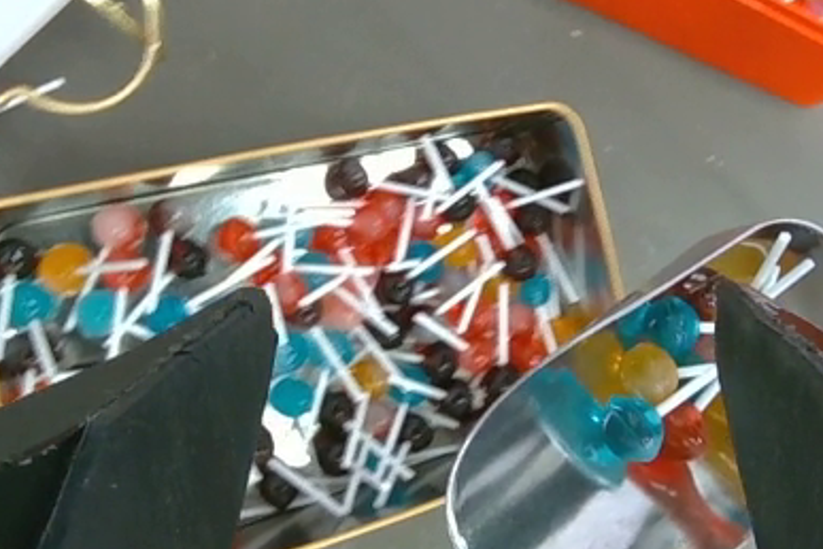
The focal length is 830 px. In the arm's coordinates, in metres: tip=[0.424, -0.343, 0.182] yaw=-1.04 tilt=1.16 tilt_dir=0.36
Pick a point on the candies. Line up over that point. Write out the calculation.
Candies: at (366, 292)
Going straight down, the gripper lands at: (340, 355)
Offset right in the picture ≈ 0.007 m
Offset up in the picture ≈ 0.020 m
Picture right, in the arm's axes = (cos(yaw), sin(yaw)) = (cos(-1.04), sin(-1.04)) = (0.506, -0.862)
Picture up, in the arm's axes = (-sin(yaw), cos(yaw)) = (0.862, 0.506)
Move = offset right * picture right + offset up * picture up = 0.007 * (0.506, -0.862) + 0.020 * (0.862, 0.506) = (0.021, 0.004) m
New position = tip + move = (0.424, -0.343) + (0.021, 0.004) = (0.445, -0.339) m
Distance to move = sqrt(0.021^2 + 0.004^2) = 0.021 m
Lined up before moving (within 0.02 m)? 0.021 >= 0.02, so no
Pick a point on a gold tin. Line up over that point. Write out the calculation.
Gold tin: at (226, 167)
Going straight down, the gripper lands at: (340, 355)
Offset right in the picture ≈ -0.042 m
Offset up in the picture ≈ 0.056 m
Picture right, in the arm's axes = (cos(yaw), sin(yaw)) = (cos(-1.04), sin(-1.04)) = (0.506, -0.862)
Picture up, in the arm's axes = (-sin(yaw), cos(yaw)) = (0.862, 0.506)
Move = offset right * picture right + offset up * picture up = -0.042 * (0.506, -0.862) + 0.056 * (0.862, 0.506) = (0.027, 0.065) m
New position = tip + move = (0.424, -0.343) + (0.027, 0.065) = (0.451, -0.278) m
Distance to move = sqrt(0.027^2 + 0.065^2) = 0.070 m
Lined up before moving (within 0.02 m)? 0.070 >= 0.02, so no
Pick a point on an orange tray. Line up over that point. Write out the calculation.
Orange tray: at (709, 7)
Going straight down, the gripper lands at: (340, 355)
Offset right in the picture ≈ 0.140 m
Offset up in the picture ≈ 0.143 m
Picture right, in the arm's axes = (cos(yaw), sin(yaw)) = (cos(-1.04), sin(-1.04)) = (0.506, -0.862)
Picture up, in the arm's axes = (-sin(yaw), cos(yaw)) = (0.862, 0.506)
Move = offset right * picture right + offset up * picture up = 0.140 * (0.506, -0.862) + 0.143 * (0.862, 0.506) = (0.194, -0.048) m
New position = tip + move = (0.424, -0.343) + (0.194, -0.048) = (0.618, -0.391) m
Distance to move = sqrt(0.194^2 + (-0.048)^2) = 0.200 m
Lined up before moving (within 0.02 m)? 0.200 >= 0.02, so no
